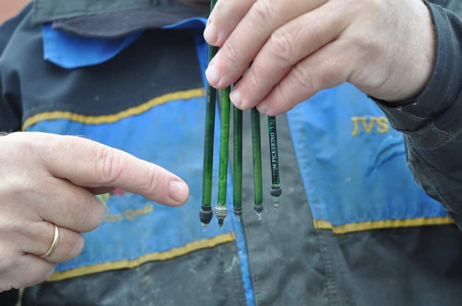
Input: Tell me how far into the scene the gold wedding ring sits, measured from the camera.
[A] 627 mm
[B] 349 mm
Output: B
